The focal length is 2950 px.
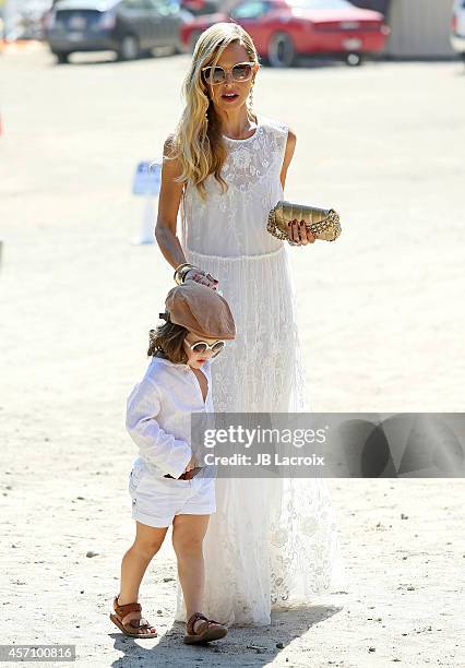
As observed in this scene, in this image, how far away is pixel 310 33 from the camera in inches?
2192

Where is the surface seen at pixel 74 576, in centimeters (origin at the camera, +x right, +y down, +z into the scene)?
(-59, 92, 1112)

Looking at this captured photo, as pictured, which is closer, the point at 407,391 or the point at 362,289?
the point at 407,391

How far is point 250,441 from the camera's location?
1008 centimetres

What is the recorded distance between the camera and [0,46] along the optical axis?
219ft

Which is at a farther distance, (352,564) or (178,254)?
(352,564)

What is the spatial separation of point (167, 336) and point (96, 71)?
156ft

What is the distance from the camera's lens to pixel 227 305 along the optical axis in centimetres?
925

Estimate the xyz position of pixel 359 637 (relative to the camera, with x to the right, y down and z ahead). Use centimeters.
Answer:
(42, 100, 971)

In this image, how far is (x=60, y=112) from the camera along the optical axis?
4328cm

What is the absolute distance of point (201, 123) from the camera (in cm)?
967

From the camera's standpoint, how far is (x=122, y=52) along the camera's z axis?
61062mm

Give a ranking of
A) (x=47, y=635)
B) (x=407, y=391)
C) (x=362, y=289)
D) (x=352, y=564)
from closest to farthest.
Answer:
(x=47, y=635), (x=352, y=564), (x=407, y=391), (x=362, y=289)

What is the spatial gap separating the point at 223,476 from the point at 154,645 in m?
0.73

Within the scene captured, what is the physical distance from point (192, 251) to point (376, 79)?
135 feet

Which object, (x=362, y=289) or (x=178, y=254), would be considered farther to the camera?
(x=362, y=289)

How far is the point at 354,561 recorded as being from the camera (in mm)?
11562

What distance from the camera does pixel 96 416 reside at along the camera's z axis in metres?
16.1

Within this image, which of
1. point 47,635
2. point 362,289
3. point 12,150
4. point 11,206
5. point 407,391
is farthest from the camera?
point 12,150

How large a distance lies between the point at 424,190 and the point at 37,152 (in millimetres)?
7920

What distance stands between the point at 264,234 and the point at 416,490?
3768 millimetres

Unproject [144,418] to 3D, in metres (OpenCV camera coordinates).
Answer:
(-0.27, 0.26, 9.10)

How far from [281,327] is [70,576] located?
1.50m
